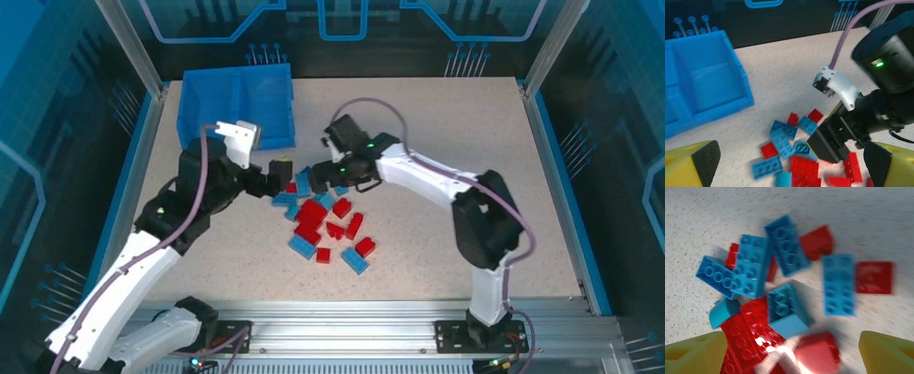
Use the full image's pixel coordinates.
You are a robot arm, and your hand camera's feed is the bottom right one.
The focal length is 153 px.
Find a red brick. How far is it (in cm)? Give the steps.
Position in the image: (818, 350)
Edges: (796, 361), (838, 350)
Size in pixels = sqrt((838 - 796)^2 + (361 - 350)^2) = 43 px
Real size ≈ 4.6 cm
Depth = focal length * real size / size in pixels = 153 * 4.6 / 43 = 16.4 cm
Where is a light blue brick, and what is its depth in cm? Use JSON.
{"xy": [783, 310], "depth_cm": 16.7}
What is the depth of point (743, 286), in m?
0.159
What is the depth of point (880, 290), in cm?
14.3
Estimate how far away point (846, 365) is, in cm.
17.3
